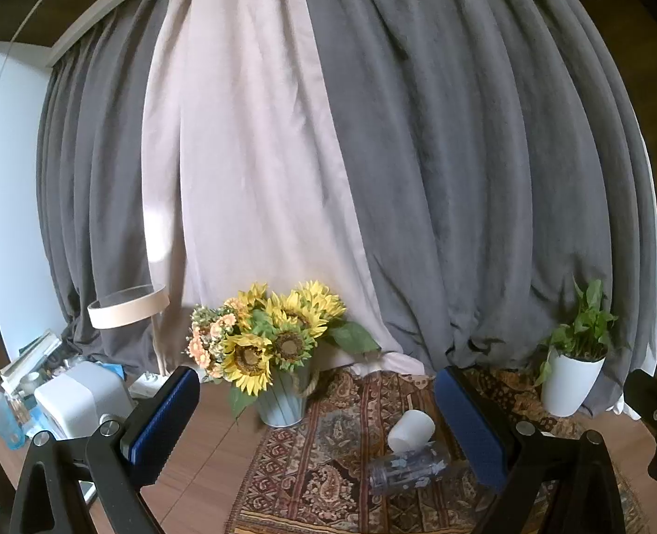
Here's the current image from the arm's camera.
I'd like the distance from the camera to point x=382, y=357. (Unit: cm) Spell it out.
=> sixty-four centimetres
Find the distance between point x=350, y=288 and the camera. (Unit: cm) Spell it out.
=> fifty-five centimetres
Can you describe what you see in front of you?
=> I see gray and pale pink curtains hanging behind a bucket of sunflowers, a potted green plant, a ring-topped lamp-like object and a patterned rug with a white cup and a clear bottle on it, with dark gripper fingers at the edges.
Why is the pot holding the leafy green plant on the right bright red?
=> That pot isn't red; it is white.
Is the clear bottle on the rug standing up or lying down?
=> The clear bottle is lying on its side.
